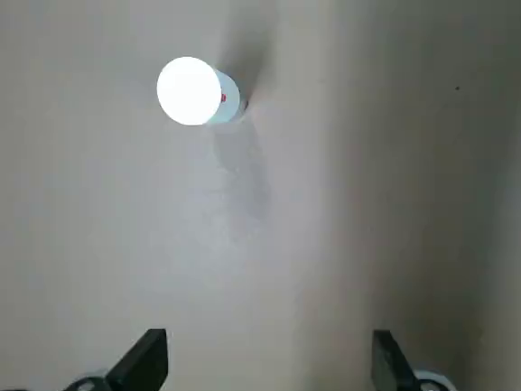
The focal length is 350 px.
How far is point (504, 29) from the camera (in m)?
0.46
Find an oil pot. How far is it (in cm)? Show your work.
Position in the image: (191, 89)
Opposite edges: (183, 124), (215, 68)
Span in pixels = sqrt((215 - 183)^2 + (124 - 68)^2) = 64 px
True span: about 5.8 cm
Depth = focal length * true span / span in pixels = 350 * 5.8 / 64 = 31.7 cm
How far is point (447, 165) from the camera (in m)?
0.51
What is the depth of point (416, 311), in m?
0.58
